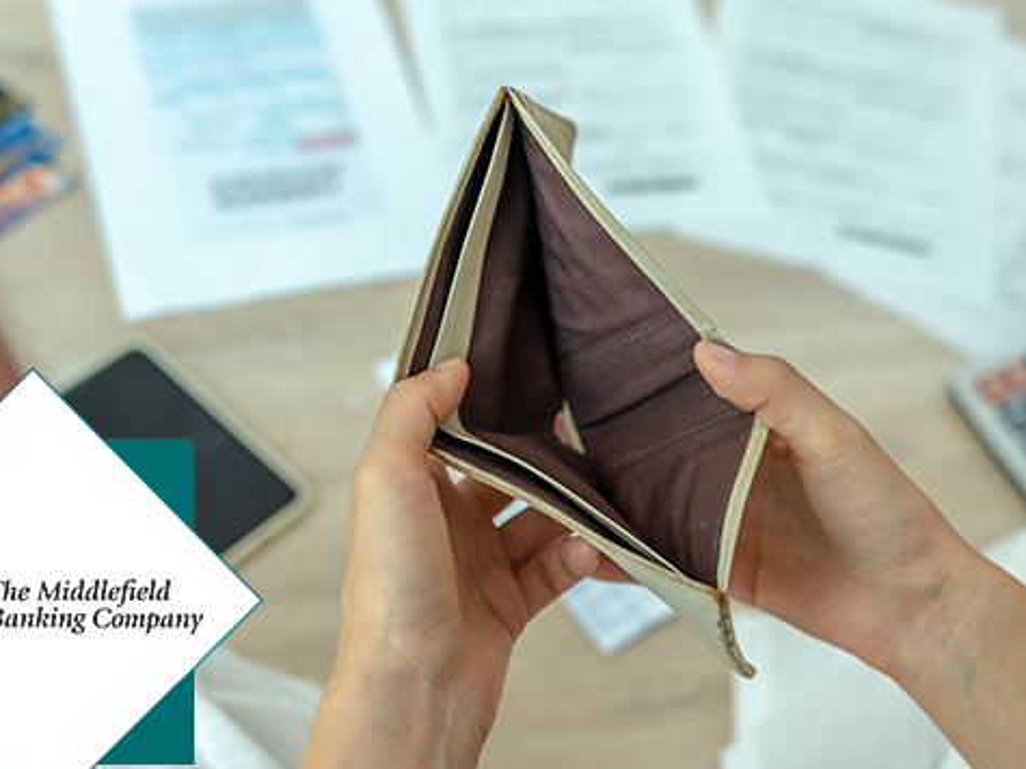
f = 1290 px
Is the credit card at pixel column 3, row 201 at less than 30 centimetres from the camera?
No.
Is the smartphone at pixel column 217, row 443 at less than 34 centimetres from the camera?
No.
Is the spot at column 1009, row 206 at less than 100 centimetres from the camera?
Yes.
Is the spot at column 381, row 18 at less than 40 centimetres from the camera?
No.
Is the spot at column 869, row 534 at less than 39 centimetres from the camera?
No.
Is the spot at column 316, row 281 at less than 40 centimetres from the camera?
No.
